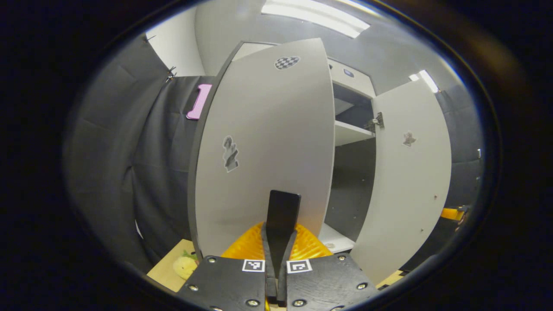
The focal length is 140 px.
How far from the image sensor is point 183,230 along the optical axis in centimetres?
48.3

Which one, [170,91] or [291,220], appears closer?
[291,220]

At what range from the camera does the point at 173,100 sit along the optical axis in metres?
0.467

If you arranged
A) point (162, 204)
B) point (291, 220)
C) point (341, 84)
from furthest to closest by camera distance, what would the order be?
point (162, 204) → point (341, 84) → point (291, 220)

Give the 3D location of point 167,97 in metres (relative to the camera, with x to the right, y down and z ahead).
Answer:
(-0.522, -0.329, 0.454)

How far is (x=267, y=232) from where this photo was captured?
0.110 metres

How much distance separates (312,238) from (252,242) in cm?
4.9

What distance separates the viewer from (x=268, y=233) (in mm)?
109

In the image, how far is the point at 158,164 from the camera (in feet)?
1.501

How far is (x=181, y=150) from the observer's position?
19.68 inches

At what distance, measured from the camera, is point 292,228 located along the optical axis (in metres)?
0.104

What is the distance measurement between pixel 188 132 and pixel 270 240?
580mm

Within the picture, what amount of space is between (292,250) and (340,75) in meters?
0.349

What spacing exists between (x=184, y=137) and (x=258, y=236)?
0.575 meters

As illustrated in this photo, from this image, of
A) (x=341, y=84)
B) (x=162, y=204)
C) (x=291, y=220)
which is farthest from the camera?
(x=162, y=204)

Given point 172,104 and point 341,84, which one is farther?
point 172,104

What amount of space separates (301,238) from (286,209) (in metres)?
0.033

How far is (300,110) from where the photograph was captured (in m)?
0.134

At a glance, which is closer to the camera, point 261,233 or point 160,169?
point 261,233

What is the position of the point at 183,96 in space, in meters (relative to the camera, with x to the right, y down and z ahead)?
(-0.426, -0.320, 0.478)

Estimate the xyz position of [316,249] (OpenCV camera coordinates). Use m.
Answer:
(0.031, 0.077, 0.077)

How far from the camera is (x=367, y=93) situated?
23.9 cm

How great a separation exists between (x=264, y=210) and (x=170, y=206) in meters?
0.615
